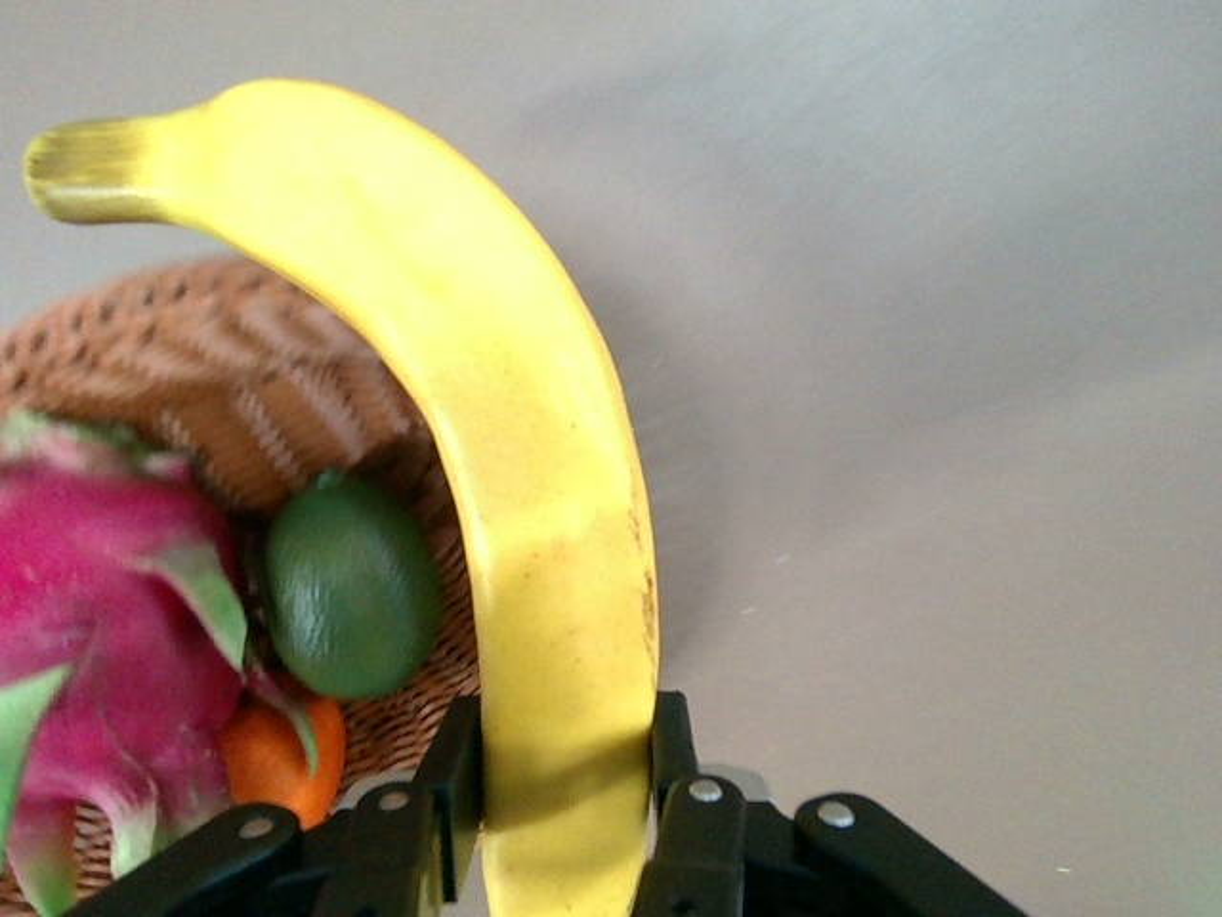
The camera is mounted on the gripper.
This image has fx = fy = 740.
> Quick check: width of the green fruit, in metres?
It measures about 0.057 metres.
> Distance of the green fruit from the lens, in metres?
0.252 metres, roughly.
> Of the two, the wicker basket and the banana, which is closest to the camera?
The banana, I think.
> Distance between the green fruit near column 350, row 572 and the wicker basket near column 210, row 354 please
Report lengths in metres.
Around 0.090 metres, point to point.
